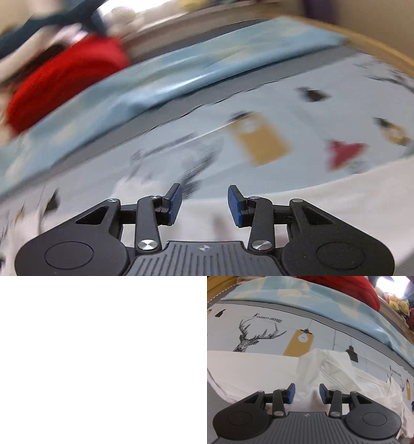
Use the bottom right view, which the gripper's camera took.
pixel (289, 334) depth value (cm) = 28.5
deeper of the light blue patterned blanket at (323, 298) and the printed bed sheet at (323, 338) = light blue patterned blanket
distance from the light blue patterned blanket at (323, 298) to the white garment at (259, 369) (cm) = 46.3
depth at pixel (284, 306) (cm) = 36.4
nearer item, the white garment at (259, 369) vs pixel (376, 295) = white garment at (259, 369)
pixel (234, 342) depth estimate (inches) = 9.1
